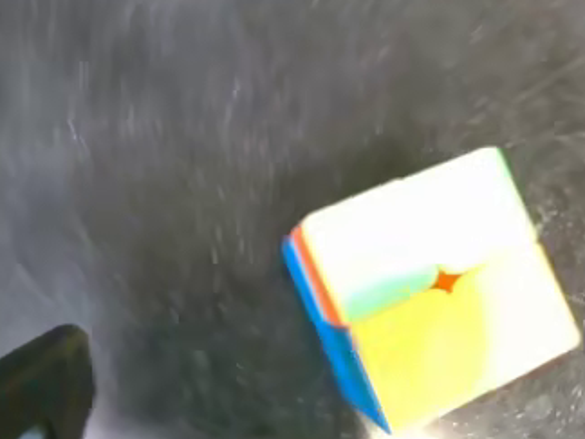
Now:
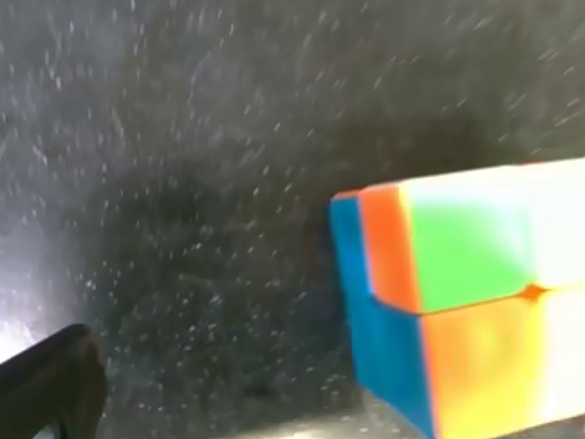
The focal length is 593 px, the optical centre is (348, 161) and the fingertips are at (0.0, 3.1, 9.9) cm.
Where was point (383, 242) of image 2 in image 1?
[310, 271]
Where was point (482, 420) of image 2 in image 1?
[426, 404]
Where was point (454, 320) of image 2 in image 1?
[378, 323]
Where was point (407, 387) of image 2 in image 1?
[362, 391]
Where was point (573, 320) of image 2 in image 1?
[490, 297]
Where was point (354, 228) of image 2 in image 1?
[298, 264]
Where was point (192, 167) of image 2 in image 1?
[151, 246]
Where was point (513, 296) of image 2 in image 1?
[428, 289]
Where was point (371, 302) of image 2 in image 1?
[325, 325]
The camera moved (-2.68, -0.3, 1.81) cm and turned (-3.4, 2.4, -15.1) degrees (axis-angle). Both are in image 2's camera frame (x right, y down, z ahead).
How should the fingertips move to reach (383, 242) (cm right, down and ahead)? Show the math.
Same point in image 1: (310, 271)
Lens distortion: small
Corrected for the turn = (310, 271) rotated by (3.4, -2.4, 15.1) degrees = (263, 219)
Parallax in x = 263 - 383 = -120 px
Pixels from centre = 263 - 348 = -85 px
Depth = (focal length * move right - pixels from centre * move ahead) / parallax = (593 * (-2.68) - (-85) * 1.81) / (-120) = (-1589.24 - (-153.85)) / (-120) = -1435.39 / (-120) = 12.0 cm
Right of the camera = (x - centre x) * depth / focal length = (383 - 348) * 12.0 / 593 = 0.7 cm
Down from the camera = (y - centre y) * depth / focal length = (242 - 161) * 12.0 / 593 = 1.6 cm
From the fingertips = (right, down, depth) - fingertips = (0.7, 1.6, 12.0) - (0.0, 3.1, 9.9) = (0.7, -1.5, 2.1) cm
Between the fingers? no
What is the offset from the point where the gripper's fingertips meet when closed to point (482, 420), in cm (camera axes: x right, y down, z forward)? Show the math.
Same point in image 1: (426, 404)
Lens distortion: small
Corrected for the turn = (426, 404) rotated by (3.4, -2.4, 15.1) degrees = (340, 372)
Parallax in x = 340 - 482 = -142 px
Pixels from centre = 340 - 348 = -8 px
Depth = (focal length * move right - pixels from centre * move ahead) / parallax = (593 * (-2.68) - (-8) * 1.81) / (-142) = (-1589.24 - (-14.48)) / (-142) = -1574.76 / (-142) = 11.1 cm
Right of the camera = (x - centre x) * depth / focal length = (482 - 348) * 11.1 / 593 = 2.5 cm
Down from the camera = (y - centre y) * depth / focal length = (420 - 161) * 11.1 / 593 = 4.8 cm
From the fingertips = (right, down, depth) - fingertips = (2.5, 4.8, 11.1) - (0.0, 3.1, 9.9) = (2.5, 1.7, 1.2) cm
Between the fingers? no
